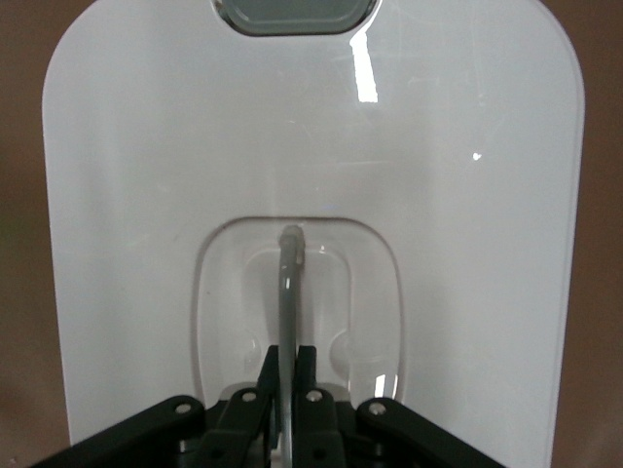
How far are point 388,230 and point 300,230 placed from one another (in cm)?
3.7

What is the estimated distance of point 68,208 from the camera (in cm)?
16.5

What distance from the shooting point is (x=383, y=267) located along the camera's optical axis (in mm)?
162

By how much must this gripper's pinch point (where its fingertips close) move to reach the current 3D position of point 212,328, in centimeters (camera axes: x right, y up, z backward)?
(-3.7, 2.1, -1.0)

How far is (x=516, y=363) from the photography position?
16.5 centimetres

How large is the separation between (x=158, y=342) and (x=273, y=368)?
6.6cm

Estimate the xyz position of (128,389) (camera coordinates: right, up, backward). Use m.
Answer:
(-0.089, -0.073, -0.180)

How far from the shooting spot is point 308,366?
0.142 meters

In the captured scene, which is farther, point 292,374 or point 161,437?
point 292,374

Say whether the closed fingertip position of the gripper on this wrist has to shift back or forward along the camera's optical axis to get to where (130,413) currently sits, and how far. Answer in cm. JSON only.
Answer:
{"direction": "forward", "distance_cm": 2.0}

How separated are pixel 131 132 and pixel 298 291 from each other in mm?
97

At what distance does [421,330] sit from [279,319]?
0.204ft

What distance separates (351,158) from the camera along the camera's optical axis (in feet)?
0.500

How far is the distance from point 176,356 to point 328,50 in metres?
0.148

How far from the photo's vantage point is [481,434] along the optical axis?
0.173 meters

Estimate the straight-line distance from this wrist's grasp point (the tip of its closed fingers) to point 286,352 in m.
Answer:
0.026

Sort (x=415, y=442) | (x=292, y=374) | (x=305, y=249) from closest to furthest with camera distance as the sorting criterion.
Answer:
(x=415, y=442) → (x=292, y=374) → (x=305, y=249)

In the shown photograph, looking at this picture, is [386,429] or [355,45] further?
[355,45]

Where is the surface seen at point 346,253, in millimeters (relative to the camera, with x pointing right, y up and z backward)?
(13, -7, -162)

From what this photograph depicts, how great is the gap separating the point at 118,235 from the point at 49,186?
37 mm

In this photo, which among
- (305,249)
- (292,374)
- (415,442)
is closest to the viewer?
(415,442)

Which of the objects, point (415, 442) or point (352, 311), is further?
point (352, 311)

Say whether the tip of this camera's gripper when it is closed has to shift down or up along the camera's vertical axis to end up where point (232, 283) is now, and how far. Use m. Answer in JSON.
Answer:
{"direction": "up", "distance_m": 0.042}

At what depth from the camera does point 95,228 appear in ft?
0.545

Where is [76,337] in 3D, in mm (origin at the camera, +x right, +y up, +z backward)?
(-113, -47, -177)

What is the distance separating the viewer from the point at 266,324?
17.1cm

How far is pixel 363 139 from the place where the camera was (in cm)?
15.1
